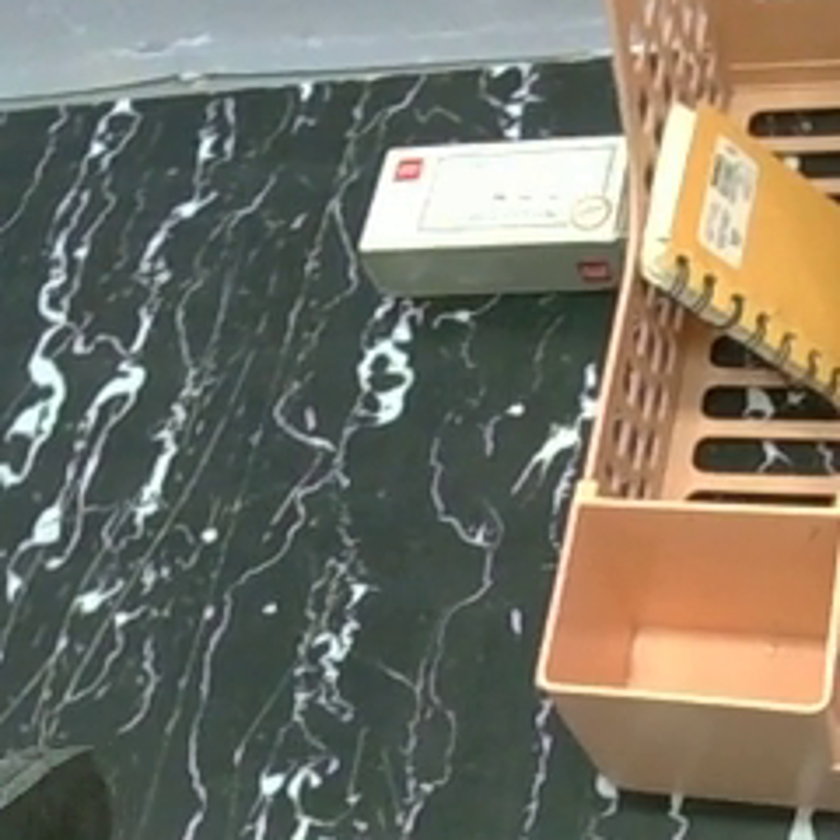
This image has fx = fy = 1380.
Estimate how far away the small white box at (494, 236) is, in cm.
57.3
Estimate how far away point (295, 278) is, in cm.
61.5
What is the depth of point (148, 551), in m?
0.57
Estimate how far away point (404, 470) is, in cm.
55.2
